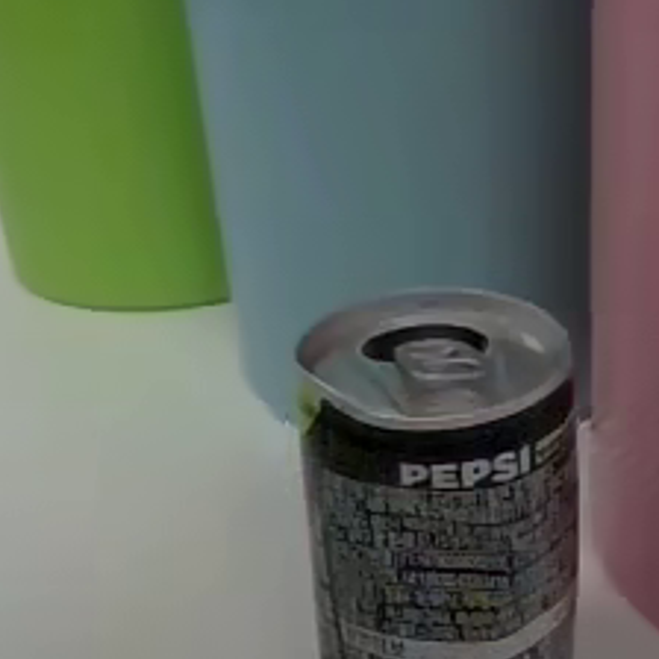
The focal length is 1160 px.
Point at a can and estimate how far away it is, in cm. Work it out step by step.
Location: (436, 554)
Endpoints: (314, 564), (578, 555)
Size in pixels = sqrt((578 - 314)^2 + (564 - 555)^2) = 264 px
Real size ≈ 5.2 cm
Distance from the camera = focal length * real size / size in pixels = 1160 * 5.2 / 264 = 22.8 cm
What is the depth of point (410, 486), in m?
0.204
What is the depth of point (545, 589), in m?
0.224
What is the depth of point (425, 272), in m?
0.350
